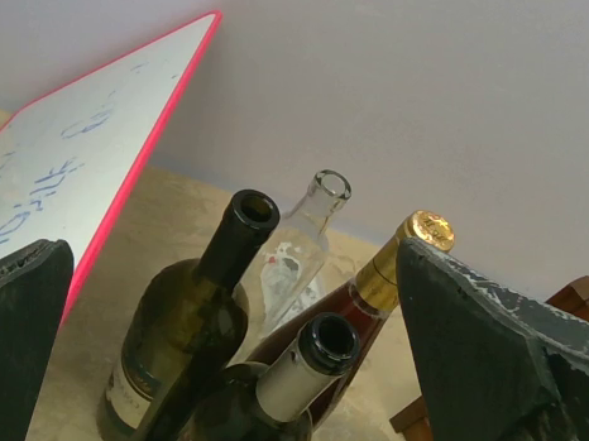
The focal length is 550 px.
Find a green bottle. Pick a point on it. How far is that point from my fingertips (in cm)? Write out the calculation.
Where the fingertips would meet: pixel (231, 251), depth: about 14.8 cm
Green bottle: pixel (190, 319), depth: about 33.9 cm
Ahead = object depth - fingertip depth = 33.9 - 14.8 = 19.1 cm
Right of the fingertips: about -3.6 cm
Down from the fingertips: about 7.5 cm
Straight-line distance = sqrt(ahead^2 + right^2 + down^2) = sqrt(19.1^2 + (-3.6)^2 + 7.5^2) = 20.8 cm
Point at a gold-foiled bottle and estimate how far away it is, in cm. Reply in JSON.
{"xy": [364, 300], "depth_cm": 32.1}
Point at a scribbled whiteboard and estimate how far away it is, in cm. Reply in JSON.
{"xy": [41, 186], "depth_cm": 39.1}
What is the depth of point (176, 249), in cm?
62.5
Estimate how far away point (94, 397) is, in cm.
47.6
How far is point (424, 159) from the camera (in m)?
0.65
